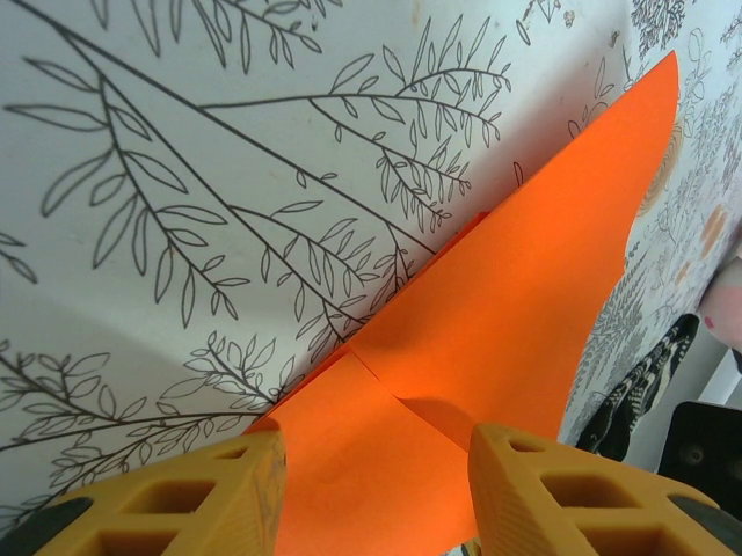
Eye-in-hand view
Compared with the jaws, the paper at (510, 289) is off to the right.
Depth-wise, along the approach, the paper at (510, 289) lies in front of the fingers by four centimetres.
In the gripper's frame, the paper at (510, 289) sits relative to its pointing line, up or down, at two centimetres up.
